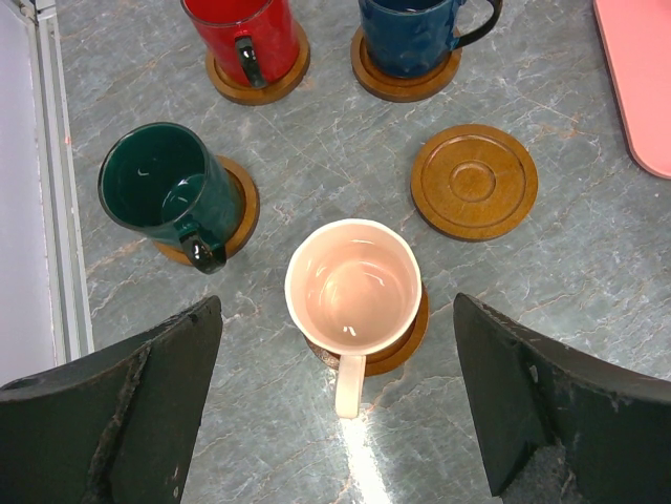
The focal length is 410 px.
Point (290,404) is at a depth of 343 millimeters.
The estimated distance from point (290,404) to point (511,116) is 328 millimeters.
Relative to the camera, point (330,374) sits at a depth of 345 millimeters.
